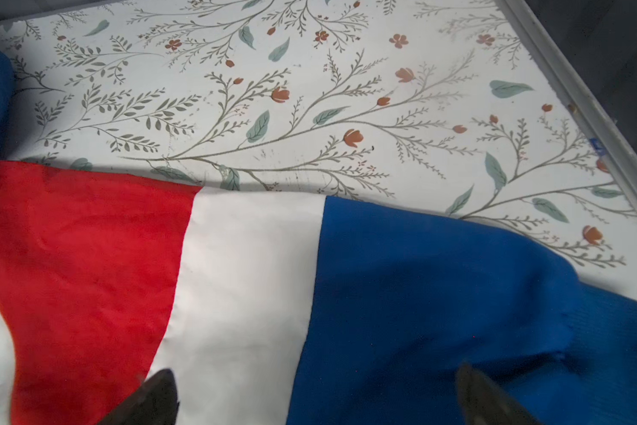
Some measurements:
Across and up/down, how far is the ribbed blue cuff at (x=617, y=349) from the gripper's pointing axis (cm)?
14.3 centimeters to the right, 2.6 centimeters down
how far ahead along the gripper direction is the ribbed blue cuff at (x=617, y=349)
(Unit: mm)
approximately 39 millimeters
